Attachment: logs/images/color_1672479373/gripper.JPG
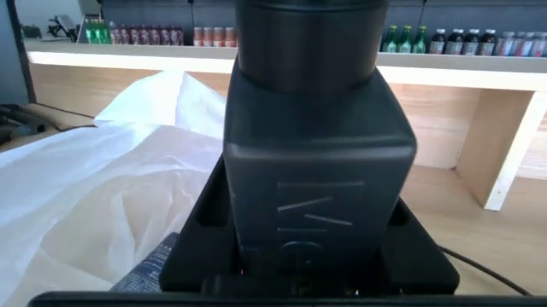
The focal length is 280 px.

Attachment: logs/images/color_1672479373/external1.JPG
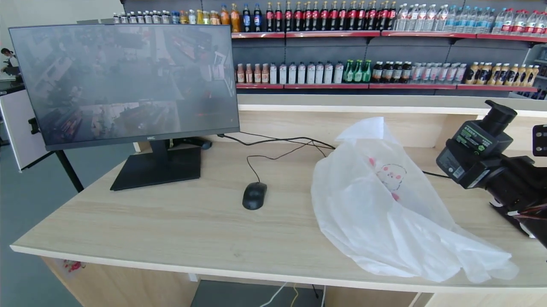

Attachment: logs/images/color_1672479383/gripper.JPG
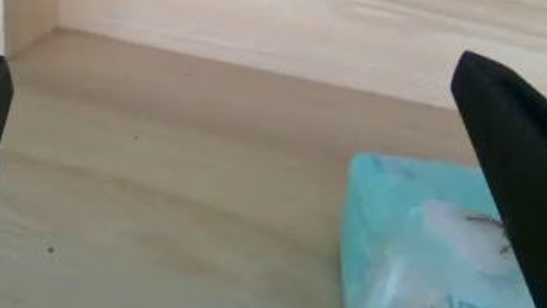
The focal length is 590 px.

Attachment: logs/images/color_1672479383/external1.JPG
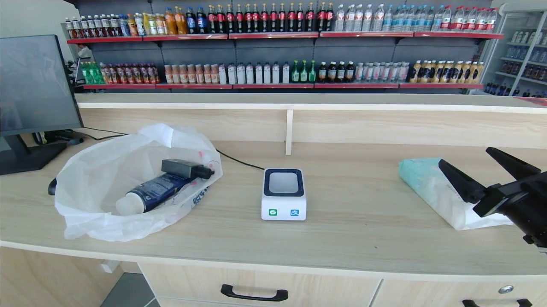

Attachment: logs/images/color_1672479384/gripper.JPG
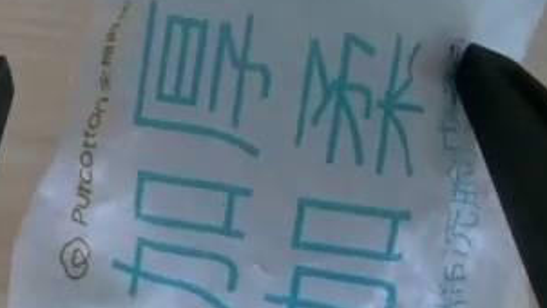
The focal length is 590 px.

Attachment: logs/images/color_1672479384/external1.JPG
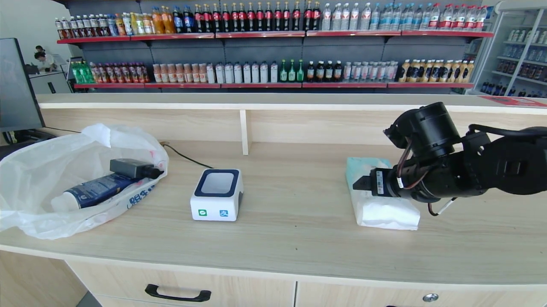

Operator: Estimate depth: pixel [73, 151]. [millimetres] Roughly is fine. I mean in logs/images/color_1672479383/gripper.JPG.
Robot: 395
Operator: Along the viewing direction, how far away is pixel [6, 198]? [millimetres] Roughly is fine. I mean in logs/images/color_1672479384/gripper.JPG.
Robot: 175
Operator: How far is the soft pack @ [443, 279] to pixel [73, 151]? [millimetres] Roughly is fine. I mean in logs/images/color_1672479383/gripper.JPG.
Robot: 253
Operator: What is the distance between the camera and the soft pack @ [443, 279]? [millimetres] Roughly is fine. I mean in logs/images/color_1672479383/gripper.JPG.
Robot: 251
